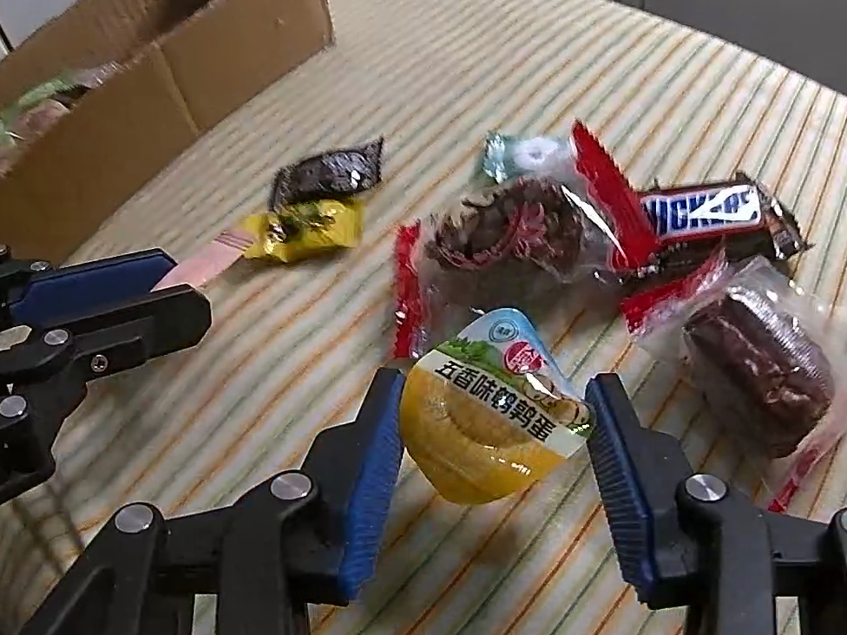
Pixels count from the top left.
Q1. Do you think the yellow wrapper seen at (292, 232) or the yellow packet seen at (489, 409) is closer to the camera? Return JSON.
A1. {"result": "yellow packet"}

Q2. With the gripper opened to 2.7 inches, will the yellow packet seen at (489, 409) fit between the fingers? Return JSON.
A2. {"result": true}

